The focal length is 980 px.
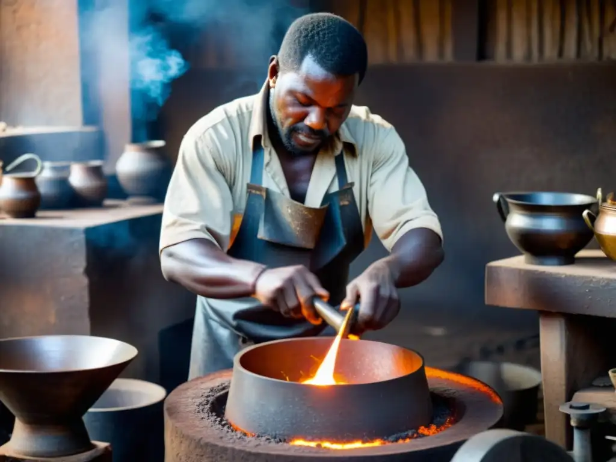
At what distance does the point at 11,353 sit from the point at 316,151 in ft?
4.59

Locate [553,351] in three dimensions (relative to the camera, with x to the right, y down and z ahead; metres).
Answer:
(1.02, 0.50, 4.07)

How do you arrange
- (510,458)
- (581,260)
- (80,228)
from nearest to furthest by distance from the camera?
1. (510,458)
2. (581,260)
3. (80,228)

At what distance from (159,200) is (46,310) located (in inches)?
48.9

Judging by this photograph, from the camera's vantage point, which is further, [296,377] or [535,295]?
[535,295]

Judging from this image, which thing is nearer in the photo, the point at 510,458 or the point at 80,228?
the point at 510,458

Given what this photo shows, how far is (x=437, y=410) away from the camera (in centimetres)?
297

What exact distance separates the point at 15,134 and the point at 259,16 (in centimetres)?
202

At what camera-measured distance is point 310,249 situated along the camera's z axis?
367 centimetres

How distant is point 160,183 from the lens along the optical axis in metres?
6.34

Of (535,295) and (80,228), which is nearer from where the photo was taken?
(535,295)

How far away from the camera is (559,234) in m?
4.03

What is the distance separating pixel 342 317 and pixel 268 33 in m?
4.55

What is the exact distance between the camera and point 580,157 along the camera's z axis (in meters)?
6.78

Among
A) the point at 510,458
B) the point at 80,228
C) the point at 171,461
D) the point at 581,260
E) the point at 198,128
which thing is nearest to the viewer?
the point at 510,458

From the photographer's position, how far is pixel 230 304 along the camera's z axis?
146 inches

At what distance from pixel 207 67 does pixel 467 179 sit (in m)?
2.12

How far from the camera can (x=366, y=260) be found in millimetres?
7414

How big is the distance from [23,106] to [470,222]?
3.28 meters

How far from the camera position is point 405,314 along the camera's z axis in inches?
292

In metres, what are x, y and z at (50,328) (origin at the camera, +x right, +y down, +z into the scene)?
(-1.43, 0.54, 5.44)

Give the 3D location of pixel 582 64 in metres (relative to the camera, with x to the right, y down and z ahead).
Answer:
(1.84, -1.12, 6.58)

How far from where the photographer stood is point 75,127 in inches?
260
